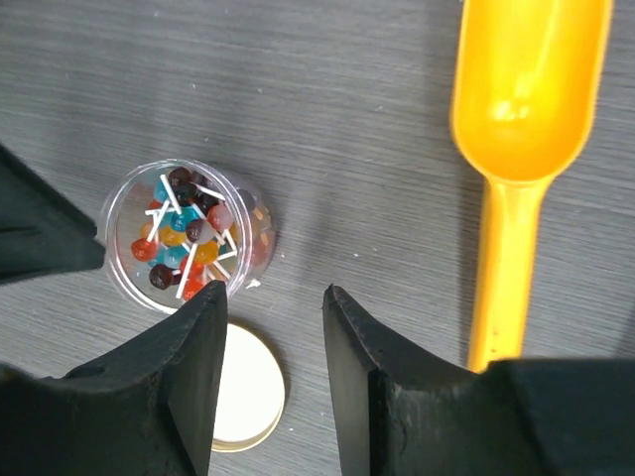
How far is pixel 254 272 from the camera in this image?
0.825 feet

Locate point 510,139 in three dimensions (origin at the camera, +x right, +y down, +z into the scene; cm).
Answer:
(8.8, -4.5, 20.5)

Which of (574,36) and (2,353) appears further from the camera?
(2,353)

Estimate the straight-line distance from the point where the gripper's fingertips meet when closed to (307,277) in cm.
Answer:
11.7

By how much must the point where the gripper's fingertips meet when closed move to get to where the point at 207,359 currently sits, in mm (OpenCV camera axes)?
(-13, 12, -39)

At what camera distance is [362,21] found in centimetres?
25.1

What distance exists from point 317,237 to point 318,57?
0.107 metres

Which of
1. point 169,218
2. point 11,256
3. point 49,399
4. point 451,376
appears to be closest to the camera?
point 49,399

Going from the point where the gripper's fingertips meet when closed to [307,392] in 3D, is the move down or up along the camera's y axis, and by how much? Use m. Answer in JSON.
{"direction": "down", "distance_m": 0.077}

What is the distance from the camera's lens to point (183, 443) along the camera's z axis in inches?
3.21

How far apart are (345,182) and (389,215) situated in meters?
0.032

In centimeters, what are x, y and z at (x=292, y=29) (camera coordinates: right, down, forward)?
(-1.6, -12.5, 25.7)

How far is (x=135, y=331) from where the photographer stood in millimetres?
286

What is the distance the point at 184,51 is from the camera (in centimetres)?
26.9

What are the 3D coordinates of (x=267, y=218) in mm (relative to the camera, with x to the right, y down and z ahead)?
(-30, -11, 251)

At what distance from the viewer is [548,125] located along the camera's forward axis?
20.2cm

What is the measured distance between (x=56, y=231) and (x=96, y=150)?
113 mm

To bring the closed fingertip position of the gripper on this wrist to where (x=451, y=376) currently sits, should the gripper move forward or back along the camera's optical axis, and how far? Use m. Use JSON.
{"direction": "back", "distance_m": 0.077}

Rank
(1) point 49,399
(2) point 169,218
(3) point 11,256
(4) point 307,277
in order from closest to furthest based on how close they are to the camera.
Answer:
(1) point 49,399
(3) point 11,256
(2) point 169,218
(4) point 307,277

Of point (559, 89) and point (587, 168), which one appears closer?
point (559, 89)

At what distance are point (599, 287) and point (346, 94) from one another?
174mm

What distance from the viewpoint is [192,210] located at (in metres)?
0.226

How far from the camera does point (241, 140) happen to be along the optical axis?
10.48 inches

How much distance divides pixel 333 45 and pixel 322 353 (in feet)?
0.608

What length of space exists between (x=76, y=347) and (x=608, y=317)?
33.5 centimetres

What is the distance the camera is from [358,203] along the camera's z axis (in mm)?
257
